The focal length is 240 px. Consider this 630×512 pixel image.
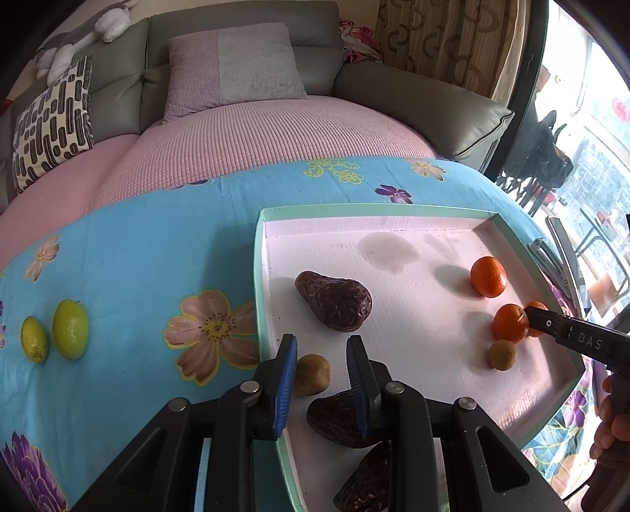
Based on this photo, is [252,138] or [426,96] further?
[426,96]

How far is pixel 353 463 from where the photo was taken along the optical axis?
109mm

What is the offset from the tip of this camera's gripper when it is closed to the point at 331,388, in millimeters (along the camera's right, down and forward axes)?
(8, 33, 6)

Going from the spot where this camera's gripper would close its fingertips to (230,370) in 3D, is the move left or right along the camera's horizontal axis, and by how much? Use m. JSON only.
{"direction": "left", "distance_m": 0.057}

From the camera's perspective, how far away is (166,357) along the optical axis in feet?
0.451

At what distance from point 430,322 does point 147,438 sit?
0.187 meters

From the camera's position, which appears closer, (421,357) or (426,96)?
(421,357)

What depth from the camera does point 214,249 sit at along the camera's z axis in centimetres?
19.9

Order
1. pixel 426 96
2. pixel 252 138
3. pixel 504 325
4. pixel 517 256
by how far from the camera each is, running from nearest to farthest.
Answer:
pixel 504 325
pixel 517 256
pixel 252 138
pixel 426 96

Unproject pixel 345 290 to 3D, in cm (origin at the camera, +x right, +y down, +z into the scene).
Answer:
(1.6, 0.7, 14.4)

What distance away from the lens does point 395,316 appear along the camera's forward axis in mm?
172

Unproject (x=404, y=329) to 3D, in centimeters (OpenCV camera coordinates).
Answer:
(6.3, 3.7, 16.7)

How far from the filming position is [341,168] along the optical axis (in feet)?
0.993

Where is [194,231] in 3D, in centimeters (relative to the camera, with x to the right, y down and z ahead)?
(-12.0, -4.4, 20.8)

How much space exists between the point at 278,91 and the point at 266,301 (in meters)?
0.627

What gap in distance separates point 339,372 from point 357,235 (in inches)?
5.01

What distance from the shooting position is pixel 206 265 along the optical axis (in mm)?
188

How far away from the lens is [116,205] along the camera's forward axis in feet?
0.723

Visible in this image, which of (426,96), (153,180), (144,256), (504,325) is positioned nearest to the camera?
(504,325)

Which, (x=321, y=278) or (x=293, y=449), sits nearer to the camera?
(x=293, y=449)

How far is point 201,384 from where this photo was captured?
13.1 cm

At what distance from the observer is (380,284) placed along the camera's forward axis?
188 mm

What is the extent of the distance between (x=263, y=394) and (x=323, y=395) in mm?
69

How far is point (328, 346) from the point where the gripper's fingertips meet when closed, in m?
0.026

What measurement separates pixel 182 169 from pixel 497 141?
2.530ft

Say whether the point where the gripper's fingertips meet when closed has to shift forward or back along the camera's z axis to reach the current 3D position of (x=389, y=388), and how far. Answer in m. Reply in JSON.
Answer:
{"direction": "back", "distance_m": 0.055}

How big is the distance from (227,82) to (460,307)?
2.263 ft
